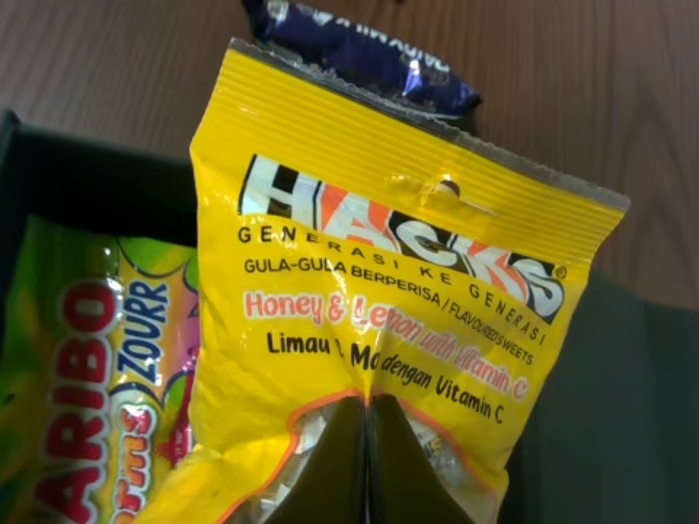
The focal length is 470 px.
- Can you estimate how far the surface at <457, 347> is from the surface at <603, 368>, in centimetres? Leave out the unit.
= 21.1
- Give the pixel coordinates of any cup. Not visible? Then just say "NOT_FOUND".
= NOT_FOUND
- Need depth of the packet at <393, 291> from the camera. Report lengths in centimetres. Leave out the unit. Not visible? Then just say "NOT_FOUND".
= 10.5
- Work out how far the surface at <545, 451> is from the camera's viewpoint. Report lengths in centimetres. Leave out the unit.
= 24.5
